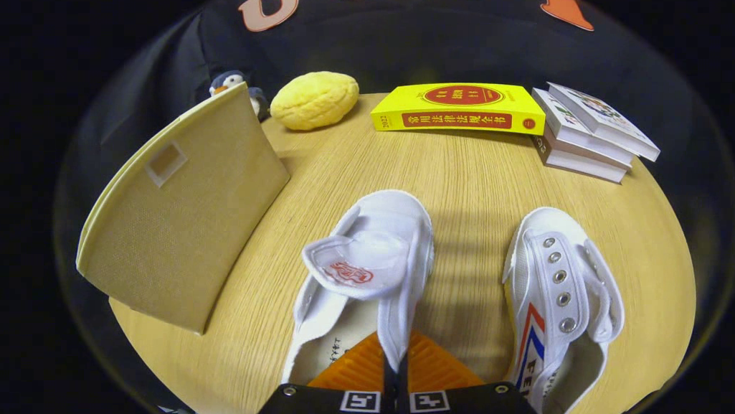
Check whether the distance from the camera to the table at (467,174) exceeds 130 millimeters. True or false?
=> true
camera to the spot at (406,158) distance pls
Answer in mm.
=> 302 millimeters
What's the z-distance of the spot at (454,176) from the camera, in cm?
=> 26.0 centimeters
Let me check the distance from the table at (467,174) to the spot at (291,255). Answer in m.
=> 0.221 meters
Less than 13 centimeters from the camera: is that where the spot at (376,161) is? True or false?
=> false
